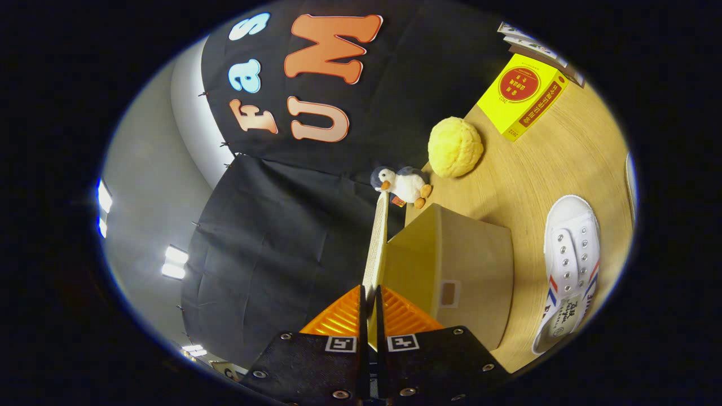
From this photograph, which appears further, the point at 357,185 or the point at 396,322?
the point at 357,185

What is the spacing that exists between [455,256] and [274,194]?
1.047 metres

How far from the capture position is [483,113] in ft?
1.291

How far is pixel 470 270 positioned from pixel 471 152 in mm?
305

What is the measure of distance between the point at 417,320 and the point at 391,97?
2.358ft

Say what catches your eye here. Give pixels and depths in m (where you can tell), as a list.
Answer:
- wooden table (541, 168)
- yellow book (522, 102)
- beige storage box (463, 265): 0.194 m
- small penguin toy (404, 183): 0.620 m
- white canvas shoe (570, 270)
- yellow plush ball (455, 147): 0.363 m

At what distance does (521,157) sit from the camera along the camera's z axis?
0.825 ft

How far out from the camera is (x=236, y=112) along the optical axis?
0.681m

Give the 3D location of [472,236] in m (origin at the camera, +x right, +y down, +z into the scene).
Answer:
(0.140, 0.041, 0.220)

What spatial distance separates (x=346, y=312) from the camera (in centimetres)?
10.0

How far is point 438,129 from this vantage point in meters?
0.409

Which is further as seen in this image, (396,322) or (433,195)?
(433,195)

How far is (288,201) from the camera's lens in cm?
99.9

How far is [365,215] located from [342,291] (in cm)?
50.3

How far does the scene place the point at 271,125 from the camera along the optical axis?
781 millimetres

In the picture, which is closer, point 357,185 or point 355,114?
point 355,114

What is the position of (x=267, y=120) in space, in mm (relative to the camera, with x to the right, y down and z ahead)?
(-521, -530, 750)

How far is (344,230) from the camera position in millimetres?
1011
